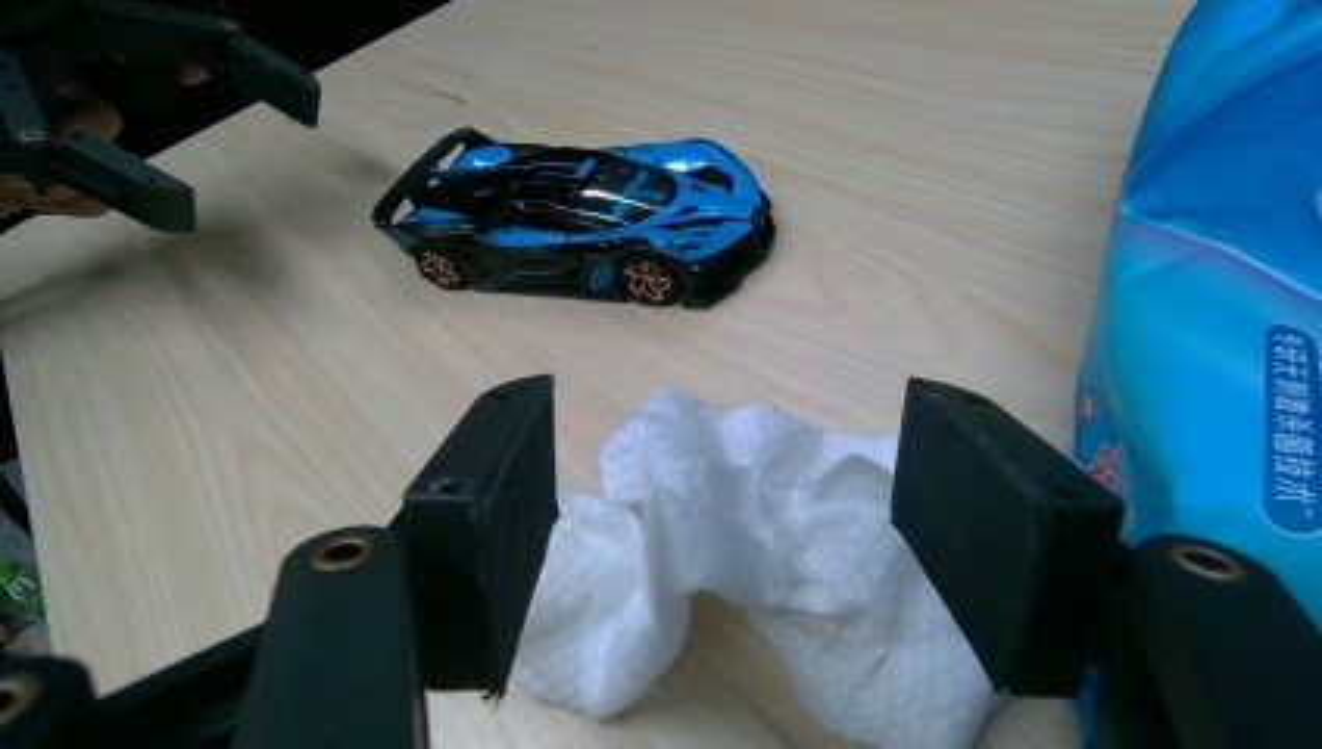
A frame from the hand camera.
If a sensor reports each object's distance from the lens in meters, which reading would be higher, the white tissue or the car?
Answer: the car
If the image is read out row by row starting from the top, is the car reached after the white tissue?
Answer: no
